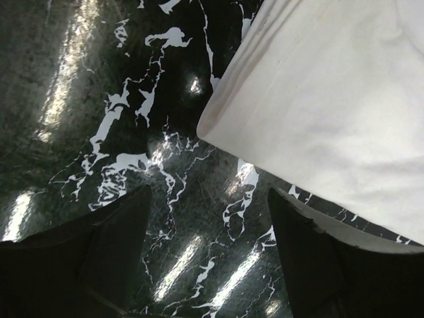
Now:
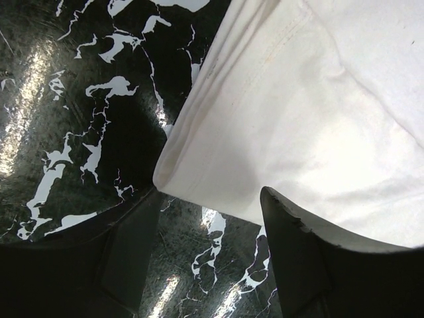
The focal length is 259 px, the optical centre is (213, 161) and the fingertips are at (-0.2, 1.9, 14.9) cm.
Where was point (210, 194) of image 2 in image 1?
[248, 149]
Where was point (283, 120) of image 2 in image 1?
[327, 82]
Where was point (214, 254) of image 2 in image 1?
[244, 206]
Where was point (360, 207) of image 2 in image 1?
[395, 179]
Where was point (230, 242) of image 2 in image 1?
[261, 196]
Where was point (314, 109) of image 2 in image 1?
[361, 73]
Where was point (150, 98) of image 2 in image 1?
[201, 50]
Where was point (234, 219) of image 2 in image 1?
[267, 175]
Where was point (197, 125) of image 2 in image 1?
[242, 81]
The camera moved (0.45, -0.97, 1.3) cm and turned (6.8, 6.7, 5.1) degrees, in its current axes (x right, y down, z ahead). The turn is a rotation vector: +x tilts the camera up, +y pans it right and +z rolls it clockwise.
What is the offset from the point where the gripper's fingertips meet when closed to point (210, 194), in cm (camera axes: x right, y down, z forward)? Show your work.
Match in image 1: (248, 149)
Lens distortion: small
Corrected for the turn = (248, 149) rotated by (-6.8, -6.7, -5.1) degrees = (218, 178)
Disparity in y = 178 - 194 = -16 px
Pixels from centre = 178 - 161 = 17 px
Depth = (focal length * move down - pixels from centre * move ahead) / disparity = (259 * (-0.97) - 17 * 1.3) / (-16) = (-251.23 - 22.1) / (-16) = -273.33 / (-16) = 17.1 cm
Right of the camera = (x - centre x) * depth / focal length = (210 - 213) * 17.1 / 259 = -0.2 cm
Down from the camera = (y - centre y) * depth / focal length = (194 - 161) * 17.1 / 259 = 2.2 cm
From the fingertips = (right, down, depth) - fingertips = (-0.2, 2.2, 17.1) - (-0.2, 1.9, 14.9) = (0.0, 0.3, 2.2) cm
Between the fingers? no
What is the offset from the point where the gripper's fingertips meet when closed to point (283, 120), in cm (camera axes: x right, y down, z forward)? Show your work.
Match in image 1: (327, 82)
Lens distortion: small
Corrected for the turn = (327, 82) rotated by (-6.8, -6.7, -5.1) degrees = (284, 109)
Disparity in y = 109 - 120 = -11 px
Pixels from centre = 109 - 161 = -52 px
Depth = (focal length * move down - pixels from centre * move ahead) / disparity = (259 * (-0.97) - (-52) * 1.3) / (-11) = (-251.23 - (-67.6)) / (-11) = -183.63 / (-11) = 16.7 cm
Right of the camera = (x - centre x) * depth / focal length = (283 - 213) * 16.7 / 259 = 4.5 cm
Down from the camera = (y - centre y) * depth / focal length = (120 - 161) * 16.7 / 259 = -2.6 cm
From the fingertips = (right, down, depth) - fingertips = (4.5, -2.6, 16.7) - (-0.2, 1.9, 14.9) = (4.7, -4.5, 1.8) cm
Between the fingers? no
